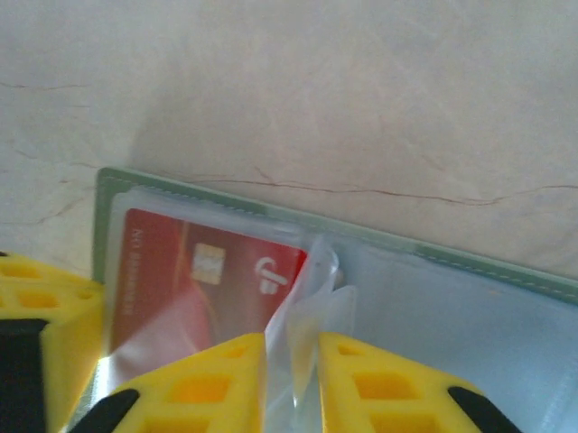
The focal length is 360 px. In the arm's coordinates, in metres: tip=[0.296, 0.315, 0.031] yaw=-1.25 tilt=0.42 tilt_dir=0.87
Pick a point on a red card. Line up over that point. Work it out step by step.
Red card: at (208, 271)
Spot straight below the gripper: (294, 343)
Gap right in the picture: about -0.024 m
Gap up in the picture: about 0.020 m
Picture right, in the arm's axes = (cos(yaw), sin(yaw)) = (cos(-1.25), sin(-1.25)) = (0.315, -0.949)
Picture up, in the arm's axes = (-sin(yaw), cos(yaw)) = (0.949, 0.315)
Move = gap right * picture right + gap up * picture up = -0.024 * (0.315, -0.949) + 0.020 * (0.949, 0.315) = (0.011, 0.029) m
New position = tip + move = (0.296, 0.315) + (0.011, 0.029) = (0.307, 0.344) m
Distance to move = sqrt(0.011^2 + 0.029^2) = 0.031 m
Lined up already (within 0.02 m)? 0.031 >= 0.02, so no
